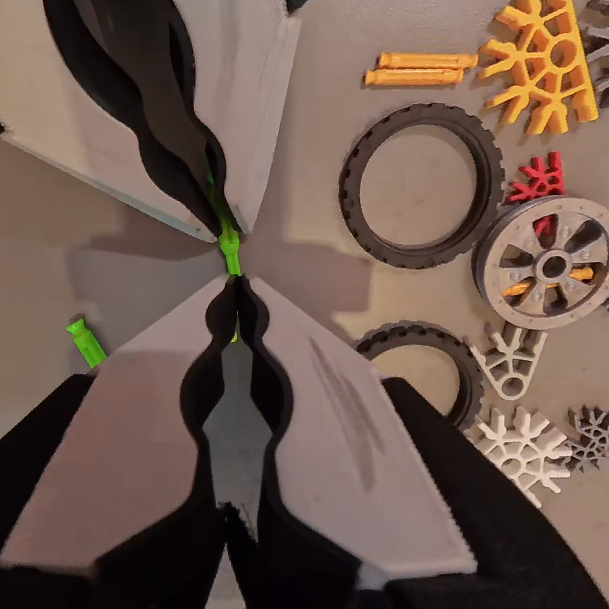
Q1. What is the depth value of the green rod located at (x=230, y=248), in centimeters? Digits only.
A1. 14.9

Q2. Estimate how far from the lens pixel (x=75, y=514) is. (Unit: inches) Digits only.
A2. 2.5

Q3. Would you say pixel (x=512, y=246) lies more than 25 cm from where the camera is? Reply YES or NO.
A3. NO

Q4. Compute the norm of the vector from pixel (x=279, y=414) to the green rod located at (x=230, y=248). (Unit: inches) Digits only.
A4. 2.5

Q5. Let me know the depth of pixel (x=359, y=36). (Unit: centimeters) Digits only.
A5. 14.2

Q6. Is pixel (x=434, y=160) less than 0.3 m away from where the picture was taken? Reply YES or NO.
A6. YES

